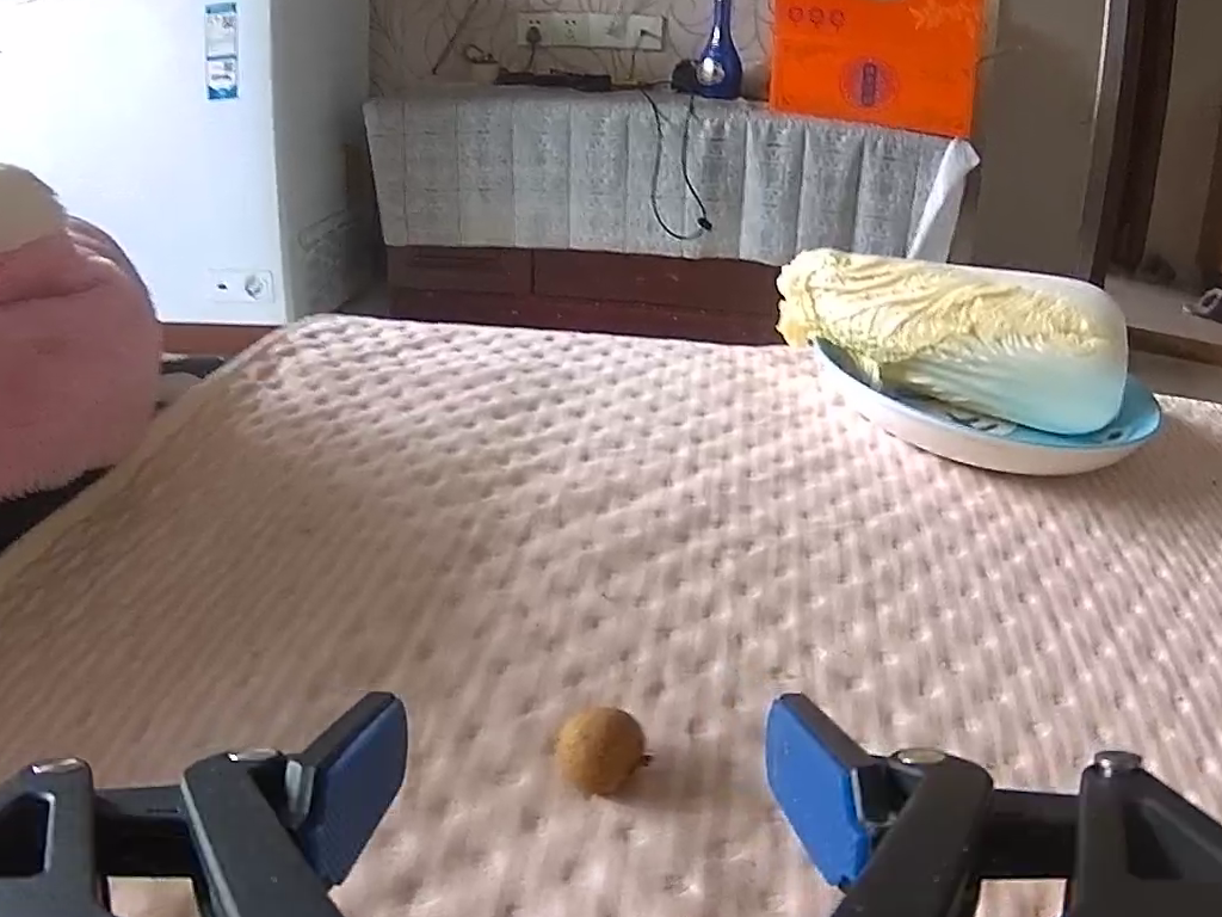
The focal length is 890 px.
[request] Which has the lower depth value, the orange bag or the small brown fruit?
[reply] the small brown fruit
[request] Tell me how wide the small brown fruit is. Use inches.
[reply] 1.0 inches
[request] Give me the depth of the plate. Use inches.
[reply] 15.3 inches
